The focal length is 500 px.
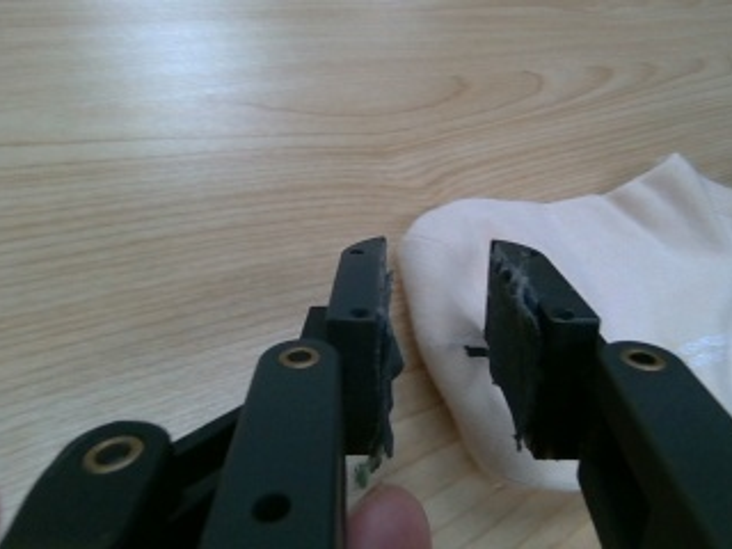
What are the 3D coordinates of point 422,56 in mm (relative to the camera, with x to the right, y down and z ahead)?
(22, -86, 194)

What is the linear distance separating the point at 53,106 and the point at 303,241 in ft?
0.244

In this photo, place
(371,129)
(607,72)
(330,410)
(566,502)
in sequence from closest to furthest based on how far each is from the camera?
(330,410), (566,502), (371,129), (607,72)

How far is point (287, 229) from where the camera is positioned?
0.424ft

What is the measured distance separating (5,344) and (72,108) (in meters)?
0.068

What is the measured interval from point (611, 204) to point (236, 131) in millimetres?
127

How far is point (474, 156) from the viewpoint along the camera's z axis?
167 mm

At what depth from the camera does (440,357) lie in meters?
0.104

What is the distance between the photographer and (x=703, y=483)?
0.158 feet

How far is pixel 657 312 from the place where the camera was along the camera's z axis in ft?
0.465

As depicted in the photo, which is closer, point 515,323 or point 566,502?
point 515,323

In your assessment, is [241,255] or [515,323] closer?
[515,323]

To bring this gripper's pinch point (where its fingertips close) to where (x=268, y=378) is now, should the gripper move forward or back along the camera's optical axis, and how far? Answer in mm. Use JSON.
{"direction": "back", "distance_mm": 46}

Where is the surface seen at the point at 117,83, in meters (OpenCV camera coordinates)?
(-0.070, -0.054, 0.143)

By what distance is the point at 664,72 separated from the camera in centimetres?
25.2

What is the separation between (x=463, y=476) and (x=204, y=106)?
12.3cm

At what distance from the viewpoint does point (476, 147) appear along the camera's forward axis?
17.1 cm

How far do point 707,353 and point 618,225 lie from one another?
0.050 meters

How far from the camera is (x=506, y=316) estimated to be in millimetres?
89

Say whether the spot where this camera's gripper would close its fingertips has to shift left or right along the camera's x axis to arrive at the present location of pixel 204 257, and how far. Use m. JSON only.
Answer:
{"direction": "left", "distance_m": 0.053}

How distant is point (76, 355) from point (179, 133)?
6.8 cm

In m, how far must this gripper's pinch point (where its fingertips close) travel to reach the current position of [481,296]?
0.015

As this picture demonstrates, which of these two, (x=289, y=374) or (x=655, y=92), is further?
(x=655, y=92)

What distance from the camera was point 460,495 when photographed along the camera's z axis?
4.08 inches

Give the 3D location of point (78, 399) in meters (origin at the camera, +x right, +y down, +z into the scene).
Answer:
(-0.054, 0.023, 0.095)

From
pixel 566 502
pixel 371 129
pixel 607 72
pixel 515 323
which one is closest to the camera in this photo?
pixel 515 323

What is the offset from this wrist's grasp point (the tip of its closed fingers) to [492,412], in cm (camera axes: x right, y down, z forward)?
(1.0, 2.1, -1.4)
